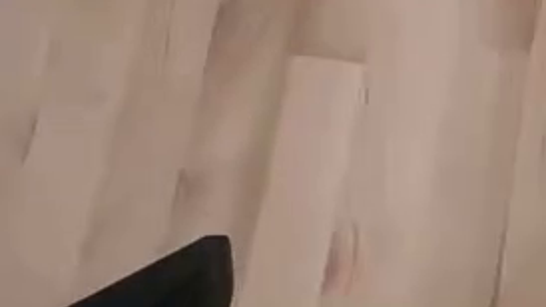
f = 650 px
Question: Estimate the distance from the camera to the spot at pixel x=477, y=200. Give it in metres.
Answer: Roughly 0.337 m from the viewpoint.

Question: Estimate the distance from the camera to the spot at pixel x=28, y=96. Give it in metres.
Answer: Roughly 0.415 m from the viewpoint.

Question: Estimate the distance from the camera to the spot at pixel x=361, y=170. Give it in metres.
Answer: Roughly 0.357 m from the viewpoint.

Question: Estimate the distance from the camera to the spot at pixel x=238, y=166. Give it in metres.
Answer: Roughly 0.375 m from the viewpoint.

